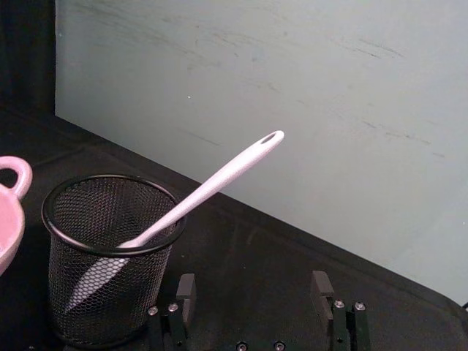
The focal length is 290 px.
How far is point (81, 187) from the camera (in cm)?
20.5
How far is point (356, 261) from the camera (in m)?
0.40
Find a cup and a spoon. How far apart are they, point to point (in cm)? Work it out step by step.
Cup: pixel (110, 293), depth ≈ 17.8 cm
Spoon: pixel (220, 180), depth ≈ 19.0 cm
Offset in the image plane ≈ 9.7 cm
Depth offset = 19.0 − 17.8 = 1.2 cm
Distance = √(offset in the image plane² + depth offset²) = √(9.7² + 1.2²) = 9.8 cm
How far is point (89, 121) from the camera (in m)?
0.84
